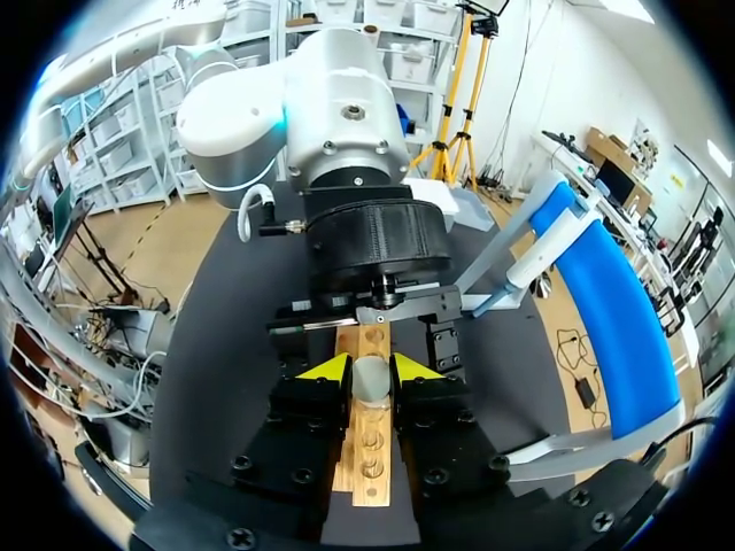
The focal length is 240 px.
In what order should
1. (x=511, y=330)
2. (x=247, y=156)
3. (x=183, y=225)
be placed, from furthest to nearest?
(x=183, y=225)
(x=511, y=330)
(x=247, y=156)

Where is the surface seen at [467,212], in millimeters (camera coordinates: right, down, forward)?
(241, -138, 567)

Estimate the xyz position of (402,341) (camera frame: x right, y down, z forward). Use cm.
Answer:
(4.6, 11.2, 35.4)

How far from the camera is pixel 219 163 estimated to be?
6.78 inches

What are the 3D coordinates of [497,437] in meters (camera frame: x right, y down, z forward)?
(0.181, 0.246, 0.250)

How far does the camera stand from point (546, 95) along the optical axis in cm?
153.2

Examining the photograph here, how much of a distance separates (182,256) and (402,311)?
6.210ft

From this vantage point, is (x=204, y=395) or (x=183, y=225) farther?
(x=183, y=225)

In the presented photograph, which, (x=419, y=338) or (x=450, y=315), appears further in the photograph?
(x=419, y=338)

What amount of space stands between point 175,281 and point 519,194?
10.826ft

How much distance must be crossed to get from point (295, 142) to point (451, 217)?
1.362 feet

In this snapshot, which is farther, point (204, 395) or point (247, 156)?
point (204, 395)

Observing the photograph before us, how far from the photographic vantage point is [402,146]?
0.155m

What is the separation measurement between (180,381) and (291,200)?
18.71 inches

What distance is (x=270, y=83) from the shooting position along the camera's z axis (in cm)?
14.7

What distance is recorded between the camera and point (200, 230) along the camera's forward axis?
1571 millimetres

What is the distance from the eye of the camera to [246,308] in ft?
1.201

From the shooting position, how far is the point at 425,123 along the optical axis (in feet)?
6.170

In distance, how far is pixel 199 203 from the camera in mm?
1784

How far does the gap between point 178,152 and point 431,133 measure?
221.2cm

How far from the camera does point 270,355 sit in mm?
319

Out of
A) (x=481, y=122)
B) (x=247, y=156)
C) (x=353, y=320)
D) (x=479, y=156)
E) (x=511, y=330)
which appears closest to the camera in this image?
(x=353, y=320)

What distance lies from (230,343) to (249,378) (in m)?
0.068
